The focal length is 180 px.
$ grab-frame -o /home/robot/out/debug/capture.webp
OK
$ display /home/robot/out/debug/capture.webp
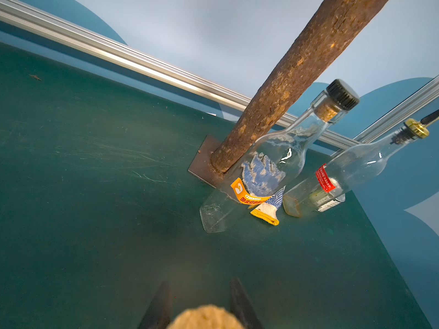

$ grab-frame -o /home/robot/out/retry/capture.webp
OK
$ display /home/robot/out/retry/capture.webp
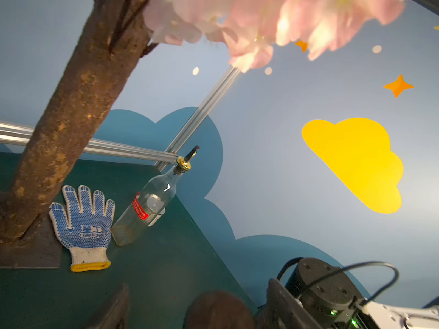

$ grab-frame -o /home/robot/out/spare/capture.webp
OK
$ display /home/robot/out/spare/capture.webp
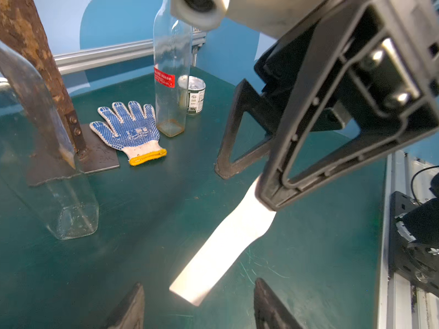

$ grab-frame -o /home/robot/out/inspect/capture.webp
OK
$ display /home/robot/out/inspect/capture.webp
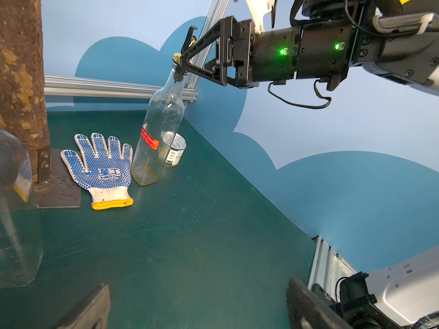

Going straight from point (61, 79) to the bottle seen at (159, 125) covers 27 cm.
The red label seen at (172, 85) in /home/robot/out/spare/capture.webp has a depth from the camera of 34 cm.
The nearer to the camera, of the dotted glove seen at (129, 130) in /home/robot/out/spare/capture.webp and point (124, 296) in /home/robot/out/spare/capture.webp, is point (124, 296) in /home/robot/out/spare/capture.webp.
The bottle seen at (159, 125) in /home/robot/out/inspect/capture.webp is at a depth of 33 cm.
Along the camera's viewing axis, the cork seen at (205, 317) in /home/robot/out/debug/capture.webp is 7 cm out.
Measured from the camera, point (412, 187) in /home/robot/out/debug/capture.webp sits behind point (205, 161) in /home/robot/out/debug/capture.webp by 19 cm.
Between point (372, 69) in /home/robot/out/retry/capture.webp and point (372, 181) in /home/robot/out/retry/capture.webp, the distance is 30 cm.
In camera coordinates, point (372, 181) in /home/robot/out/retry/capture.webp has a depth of 60 cm.
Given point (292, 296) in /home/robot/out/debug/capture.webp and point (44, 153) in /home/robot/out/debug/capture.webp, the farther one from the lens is point (292, 296) in /home/robot/out/debug/capture.webp.
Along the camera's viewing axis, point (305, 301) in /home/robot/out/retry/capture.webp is 21 cm out.
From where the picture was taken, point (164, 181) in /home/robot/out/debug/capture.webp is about 34 cm away.
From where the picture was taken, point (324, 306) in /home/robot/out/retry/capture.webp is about 20 cm away.
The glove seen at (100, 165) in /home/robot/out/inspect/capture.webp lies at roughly 37 cm from the camera.
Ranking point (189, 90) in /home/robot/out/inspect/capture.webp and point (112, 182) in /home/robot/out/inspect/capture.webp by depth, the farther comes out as point (189, 90) in /home/robot/out/inspect/capture.webp.
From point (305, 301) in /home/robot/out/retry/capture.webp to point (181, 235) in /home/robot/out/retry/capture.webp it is 47 cm.
